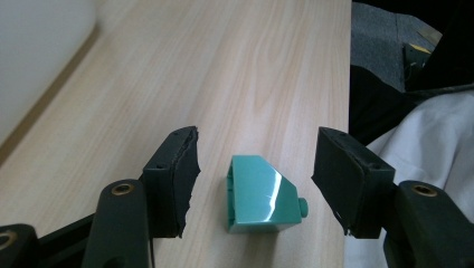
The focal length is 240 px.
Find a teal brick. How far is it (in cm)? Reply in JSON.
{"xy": [263, 195], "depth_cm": 10.8}
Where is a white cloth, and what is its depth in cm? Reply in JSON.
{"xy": [429, 128], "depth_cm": 20.8}
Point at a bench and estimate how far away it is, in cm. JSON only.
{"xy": [235, 78], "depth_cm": 17.9}
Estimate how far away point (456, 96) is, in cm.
23.6
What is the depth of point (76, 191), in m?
0.13
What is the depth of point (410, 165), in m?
0.19
